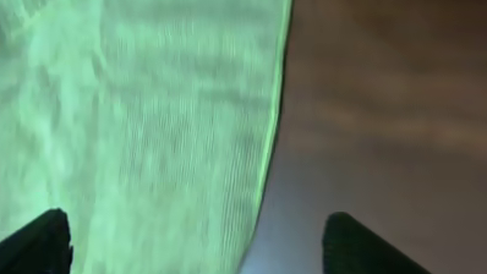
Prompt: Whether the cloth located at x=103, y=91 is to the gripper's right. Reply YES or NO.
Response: NO

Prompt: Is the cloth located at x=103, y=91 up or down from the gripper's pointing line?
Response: Down.

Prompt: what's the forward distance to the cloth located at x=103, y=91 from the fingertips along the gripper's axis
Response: 18.9 centimeters forward.

